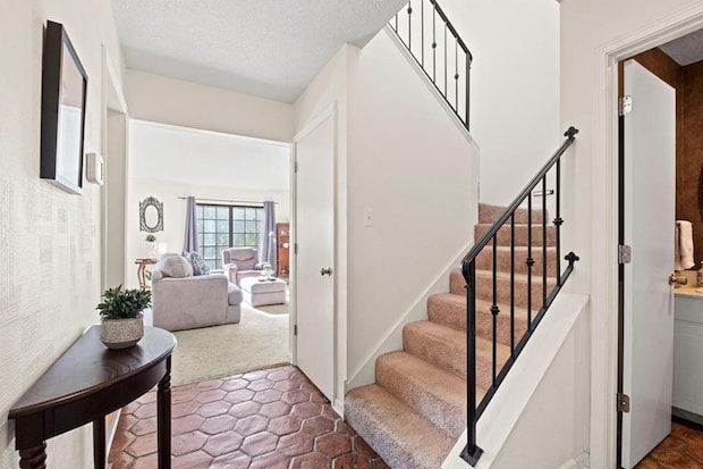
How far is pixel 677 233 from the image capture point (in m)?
2.27

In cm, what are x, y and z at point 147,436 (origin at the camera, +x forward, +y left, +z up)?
(203, 123, -122)

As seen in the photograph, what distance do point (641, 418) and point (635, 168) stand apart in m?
1.26

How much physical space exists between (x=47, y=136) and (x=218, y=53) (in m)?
1.78

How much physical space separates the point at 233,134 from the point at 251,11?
116cm

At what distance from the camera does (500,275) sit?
2.40 meters

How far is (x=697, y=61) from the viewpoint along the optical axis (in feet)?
7.73

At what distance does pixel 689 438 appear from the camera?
190 centimetres

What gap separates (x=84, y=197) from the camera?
1.41 m

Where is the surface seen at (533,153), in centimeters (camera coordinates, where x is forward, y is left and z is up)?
(322, -176, 78)

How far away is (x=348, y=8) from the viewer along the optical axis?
75.8 inches

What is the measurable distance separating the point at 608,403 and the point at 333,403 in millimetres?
1596

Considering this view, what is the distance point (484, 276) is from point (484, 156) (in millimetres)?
1847

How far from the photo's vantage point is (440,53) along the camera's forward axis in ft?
12.5

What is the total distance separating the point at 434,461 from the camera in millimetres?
1508

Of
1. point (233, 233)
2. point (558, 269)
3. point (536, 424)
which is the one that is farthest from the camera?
point (233, 233)

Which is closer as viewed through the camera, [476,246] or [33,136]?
[33,136]

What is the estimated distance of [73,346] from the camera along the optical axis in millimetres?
1167

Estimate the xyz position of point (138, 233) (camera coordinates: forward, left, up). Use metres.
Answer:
(7.63, 4.81, 0.03)

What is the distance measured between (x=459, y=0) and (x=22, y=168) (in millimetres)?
4649

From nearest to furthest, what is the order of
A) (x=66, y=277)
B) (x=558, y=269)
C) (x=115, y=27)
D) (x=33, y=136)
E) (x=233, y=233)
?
(x=33, y=136)
(x=66, y=277)
(x=558, y=269)
(x=115, y=27)
(x=233, y=233)

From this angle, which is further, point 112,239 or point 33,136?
point 112,239
